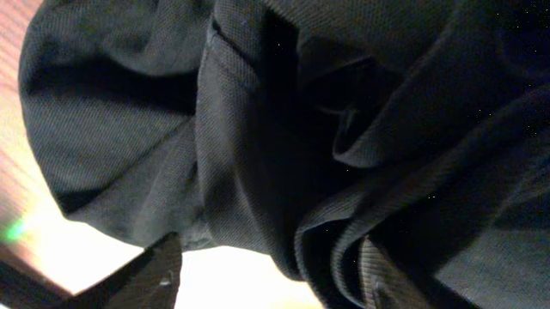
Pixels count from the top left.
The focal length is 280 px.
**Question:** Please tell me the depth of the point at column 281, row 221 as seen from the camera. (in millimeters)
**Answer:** 96

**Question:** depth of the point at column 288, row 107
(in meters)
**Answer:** 0.098

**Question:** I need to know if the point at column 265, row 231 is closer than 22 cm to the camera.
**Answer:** yes

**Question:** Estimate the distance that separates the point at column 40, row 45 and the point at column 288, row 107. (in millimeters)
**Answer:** 92

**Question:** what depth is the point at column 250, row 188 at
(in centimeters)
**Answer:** 9.3

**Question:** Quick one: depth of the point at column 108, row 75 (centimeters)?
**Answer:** 11.0

